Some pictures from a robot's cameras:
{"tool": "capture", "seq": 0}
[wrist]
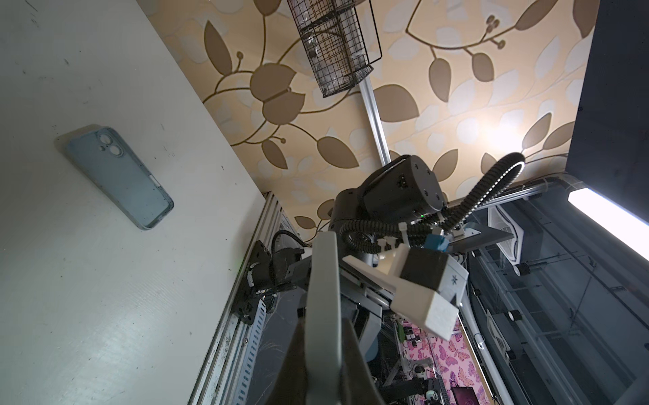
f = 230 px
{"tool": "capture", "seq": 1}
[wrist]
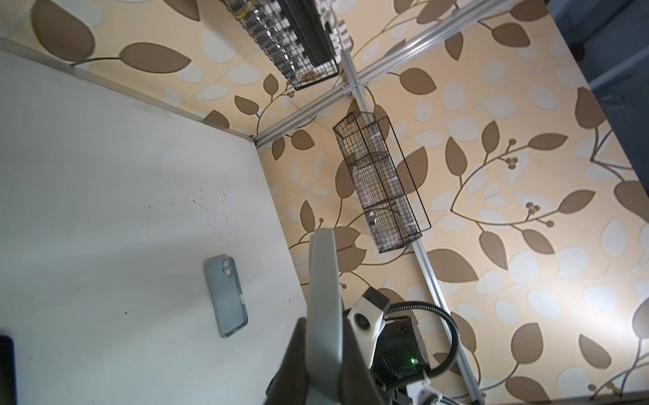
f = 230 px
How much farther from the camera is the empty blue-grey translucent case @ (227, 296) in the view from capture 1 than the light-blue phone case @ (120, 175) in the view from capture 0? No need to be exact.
14 centimeters

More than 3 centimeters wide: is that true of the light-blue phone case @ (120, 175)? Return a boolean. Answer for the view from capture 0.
true

